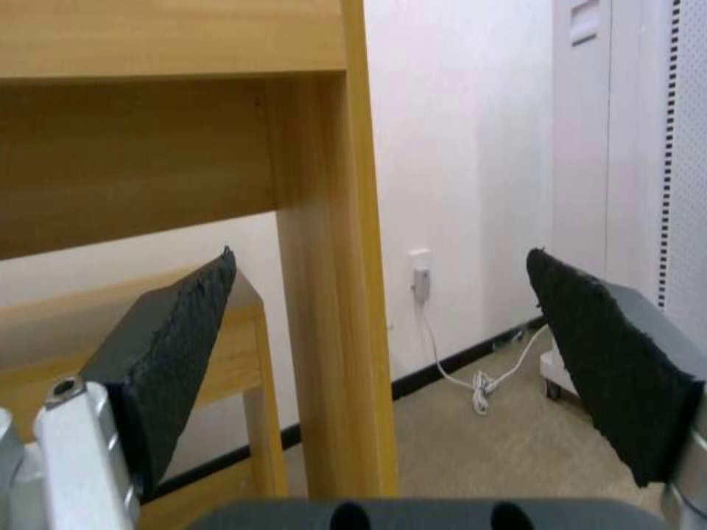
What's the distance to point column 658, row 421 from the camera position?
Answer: 77 millimeters.
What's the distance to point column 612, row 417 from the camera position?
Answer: 89 millimeters.
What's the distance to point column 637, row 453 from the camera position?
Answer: 82 millimeters.
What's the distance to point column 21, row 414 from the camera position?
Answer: 350 millimeters.
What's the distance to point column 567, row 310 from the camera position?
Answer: 104 millimeters.
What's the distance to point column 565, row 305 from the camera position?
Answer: 105 millimeters.
